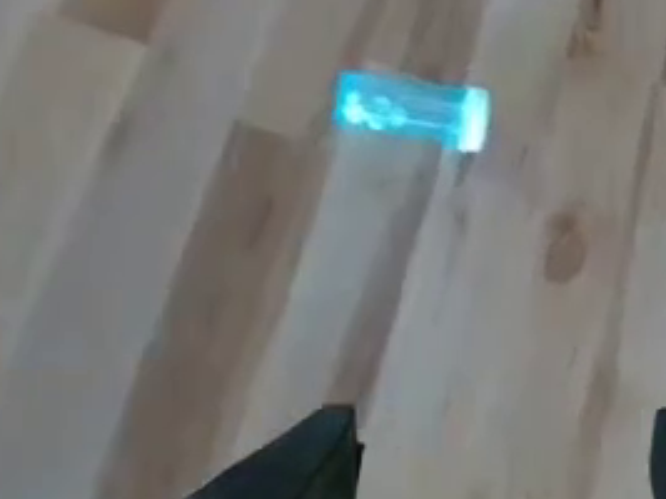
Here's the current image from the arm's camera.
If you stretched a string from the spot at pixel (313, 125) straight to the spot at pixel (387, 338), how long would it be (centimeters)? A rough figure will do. 10 cm
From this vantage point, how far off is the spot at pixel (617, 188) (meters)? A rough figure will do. 0.36 m
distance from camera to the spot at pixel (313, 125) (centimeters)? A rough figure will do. 36 cm
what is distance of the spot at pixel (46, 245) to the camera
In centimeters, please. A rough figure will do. 33 cm
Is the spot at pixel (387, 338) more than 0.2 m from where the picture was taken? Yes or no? yes
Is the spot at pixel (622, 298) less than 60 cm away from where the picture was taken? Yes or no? yes
